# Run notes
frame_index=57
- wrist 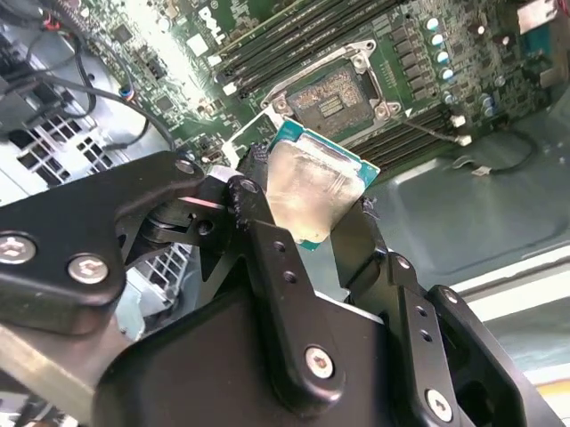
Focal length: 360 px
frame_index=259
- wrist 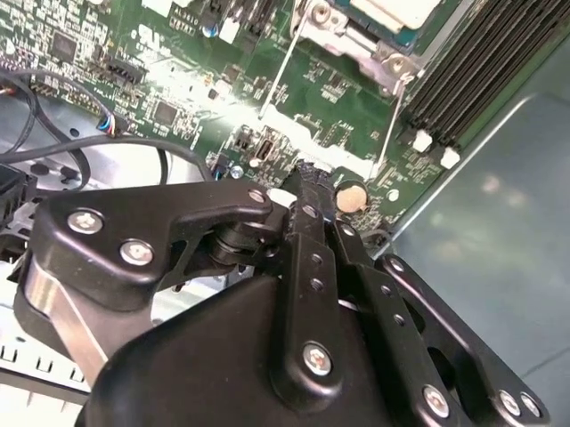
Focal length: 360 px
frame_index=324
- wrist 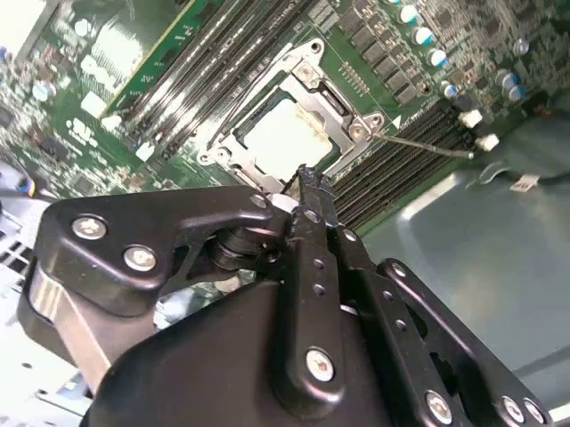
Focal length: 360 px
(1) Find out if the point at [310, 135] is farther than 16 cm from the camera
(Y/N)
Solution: Y
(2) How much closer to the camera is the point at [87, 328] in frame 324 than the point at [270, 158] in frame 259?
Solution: 15 cm
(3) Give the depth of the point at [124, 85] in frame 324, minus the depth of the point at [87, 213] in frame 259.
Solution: 10 cm
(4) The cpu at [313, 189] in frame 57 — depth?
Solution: 15 cm
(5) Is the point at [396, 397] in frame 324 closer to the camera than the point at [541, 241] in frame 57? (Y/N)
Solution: Y
